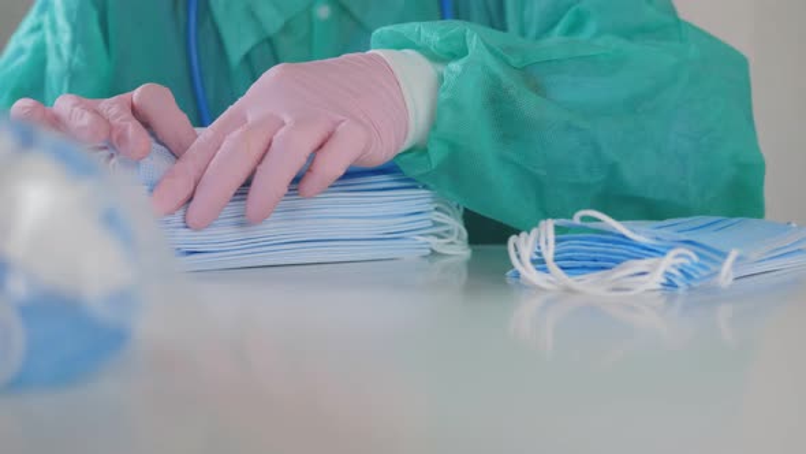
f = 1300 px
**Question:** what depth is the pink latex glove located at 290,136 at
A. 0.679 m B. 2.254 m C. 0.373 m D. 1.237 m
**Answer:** A

